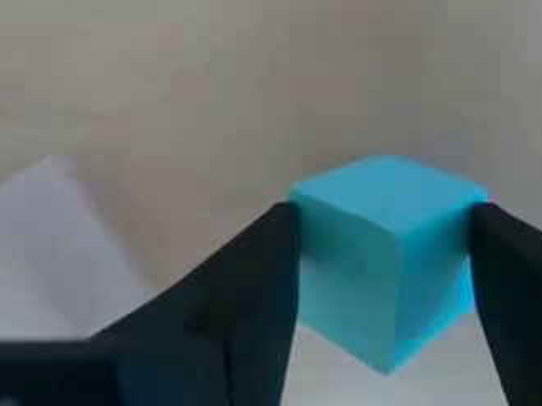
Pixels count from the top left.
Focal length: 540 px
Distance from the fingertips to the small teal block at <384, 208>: 0.011 m.
